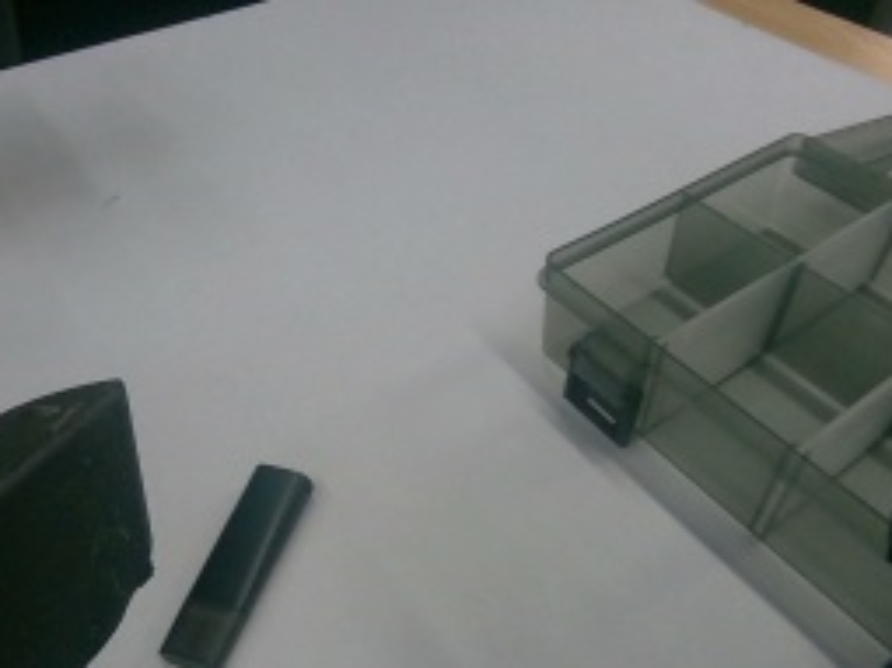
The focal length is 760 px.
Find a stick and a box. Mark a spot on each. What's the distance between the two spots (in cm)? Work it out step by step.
Stick: pixel (239, 564), depth ≈ 20.8 cm
Box: pixel (844, 330), depth ≈ 23.4 cm
Difference across the image ≈ 19.1 cm
Depth difference = 23.4 - 20.8 = 2.6 cm
Straight-line distance = sqrt(difference across the image^2 + depth difference^2) = sqrt(19.1^2 + 2.6^2) = 19.3 cm
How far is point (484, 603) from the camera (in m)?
0.206
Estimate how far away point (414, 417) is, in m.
0.250
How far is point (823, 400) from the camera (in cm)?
25.1
